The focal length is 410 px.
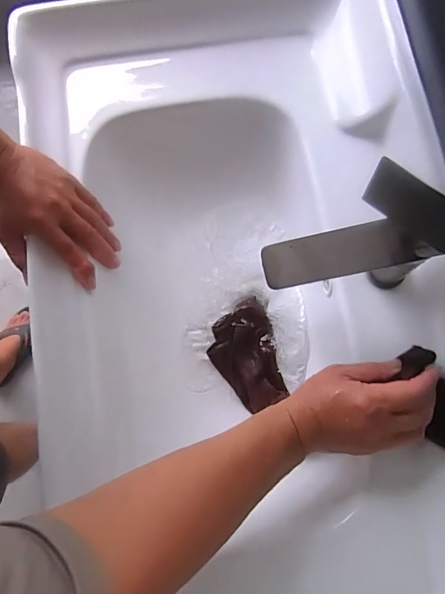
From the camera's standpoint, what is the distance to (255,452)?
36.3cm

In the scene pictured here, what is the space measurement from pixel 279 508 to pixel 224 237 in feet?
1.219

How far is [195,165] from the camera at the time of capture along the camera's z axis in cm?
62.2

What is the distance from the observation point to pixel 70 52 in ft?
1.865

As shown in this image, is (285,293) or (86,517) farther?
(285,293)

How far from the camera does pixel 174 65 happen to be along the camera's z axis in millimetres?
587

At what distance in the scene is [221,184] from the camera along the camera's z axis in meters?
0.620

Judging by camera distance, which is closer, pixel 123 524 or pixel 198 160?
pixel 123 524

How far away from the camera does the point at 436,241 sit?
34.9 cm

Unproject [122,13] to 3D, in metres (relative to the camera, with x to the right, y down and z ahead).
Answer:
(-0.130, -0.367, 0.549)

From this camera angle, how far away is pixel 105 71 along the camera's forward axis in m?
0.585

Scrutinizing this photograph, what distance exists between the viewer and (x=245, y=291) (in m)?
0.609

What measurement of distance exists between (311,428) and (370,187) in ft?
0.756

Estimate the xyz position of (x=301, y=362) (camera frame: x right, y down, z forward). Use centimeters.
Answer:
(11.1, 9.3, 58.2)

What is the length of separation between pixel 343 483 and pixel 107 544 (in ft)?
0.924

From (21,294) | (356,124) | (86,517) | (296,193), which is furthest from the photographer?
(21,294)

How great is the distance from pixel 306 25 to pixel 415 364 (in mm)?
454

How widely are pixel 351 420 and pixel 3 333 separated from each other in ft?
3.786

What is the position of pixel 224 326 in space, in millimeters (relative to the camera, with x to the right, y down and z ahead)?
(3, 42, 586)

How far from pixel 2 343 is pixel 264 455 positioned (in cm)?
109.8

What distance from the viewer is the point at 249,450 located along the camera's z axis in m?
0.362

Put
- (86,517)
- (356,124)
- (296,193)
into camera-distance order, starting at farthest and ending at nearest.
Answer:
1. (296,193)
2. (356,124)
3. (86,517)

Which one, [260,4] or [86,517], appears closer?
[86,517]
